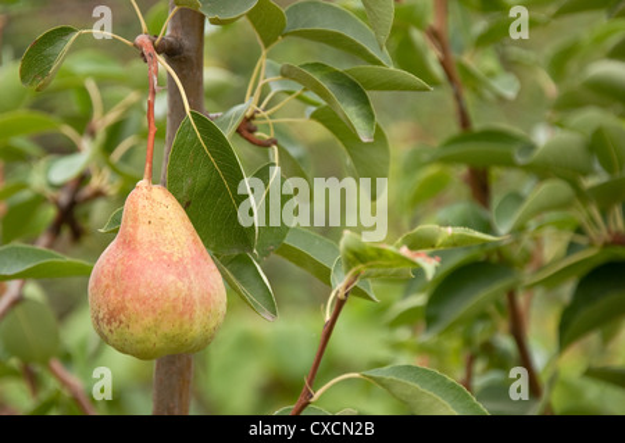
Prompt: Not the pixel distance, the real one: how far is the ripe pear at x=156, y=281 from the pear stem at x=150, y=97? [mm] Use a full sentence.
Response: The estimated distance from the pear stem at x=150, y=97 to the ripe pear at x=156, y=281 is 87 millimeters.

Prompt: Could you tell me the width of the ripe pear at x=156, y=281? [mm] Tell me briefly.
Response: Width-wise, the ripe pear at x=156, y=281 comes in at 61 millimeters.

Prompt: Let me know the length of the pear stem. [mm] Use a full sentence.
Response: The true length of the pear stem, not its pixel size, is 71 millimeters.

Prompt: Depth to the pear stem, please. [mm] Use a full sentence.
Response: In this image, the depth of the pear stem is roughly 594 millimeters.

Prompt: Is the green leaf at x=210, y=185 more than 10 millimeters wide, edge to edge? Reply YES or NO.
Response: YES

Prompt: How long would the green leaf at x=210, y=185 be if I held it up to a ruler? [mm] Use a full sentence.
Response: From one end to the other, the green leaf at x=210, y=185 is roughly 72 millimeters.

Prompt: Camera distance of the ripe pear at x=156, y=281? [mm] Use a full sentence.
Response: Looking through the camera, the ripe pear at x=156, y=281 is about 579 millimeters away.

